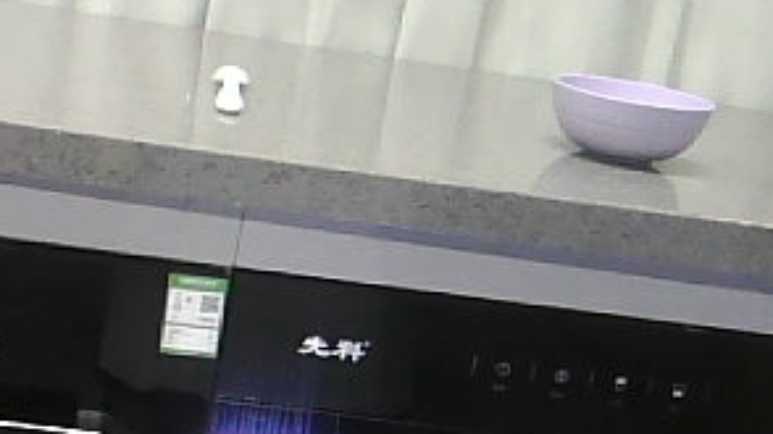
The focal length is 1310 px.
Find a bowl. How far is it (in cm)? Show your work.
Position in the image: (634, 122)
Edges: (556, 106), (695, 133)
Apparent size = sqrt((695 - 556)^2 + (133 - 106)^2) = 142 px
Physical size ≈ 11.2 cm
Depth = focal length * physical size / apparent size = 1310 * 11.2 / 142 = 103.3 cm
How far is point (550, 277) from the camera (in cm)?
98.6
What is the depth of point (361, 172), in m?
0.94
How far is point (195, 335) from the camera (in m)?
0.99
